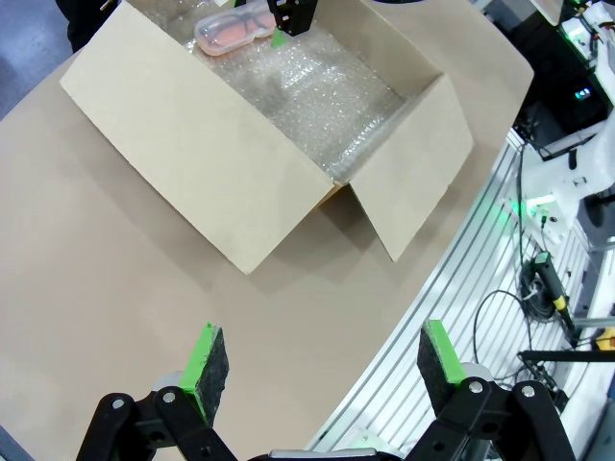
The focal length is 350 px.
**Question:** So is the box located at <193, 144> further from the camera than 30 inches, would you say?
**Answer:** no

**Question:** Quick one: depth of the surface at <304, 223>? Measure in inches. Digits only.
**Answer:** 17.0

**Question:** Please tell me the depth of the surface at <26, 227> as seen from the camera. Measure in inches. Digits only.
**Answer:** 12.8

**Question:** Compute the norm of the vector from the box located at <193, 144> to the surface at <502, 128>. Measure in inches. Digits only.
**Answer:** 22.4

**Question:** Calculate the distance from the surface at <580, 263> to the surface at <328, 120>. Measure in inches. Digits only.
**Answer:** 36.1

**Question:** The surface at <234, 77> and the surface at <502, 128>: which is further from the camera?
**Answer:** surface at <502, 128>

